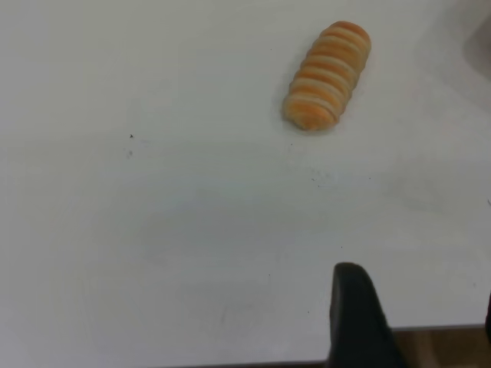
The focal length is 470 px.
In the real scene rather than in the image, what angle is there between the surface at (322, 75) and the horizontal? 9°.
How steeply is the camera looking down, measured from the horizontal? 62°.
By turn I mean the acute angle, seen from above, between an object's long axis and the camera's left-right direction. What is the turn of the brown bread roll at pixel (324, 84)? 64°.
